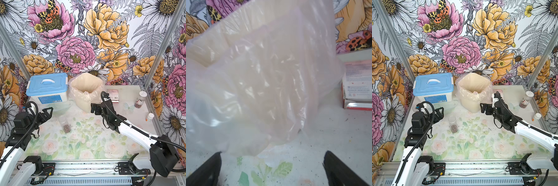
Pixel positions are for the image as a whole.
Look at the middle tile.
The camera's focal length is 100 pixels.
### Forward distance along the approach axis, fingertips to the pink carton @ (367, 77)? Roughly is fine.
20 cm.

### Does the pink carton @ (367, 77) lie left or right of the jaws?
Right.

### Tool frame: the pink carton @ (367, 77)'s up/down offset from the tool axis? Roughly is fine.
1 cm up.

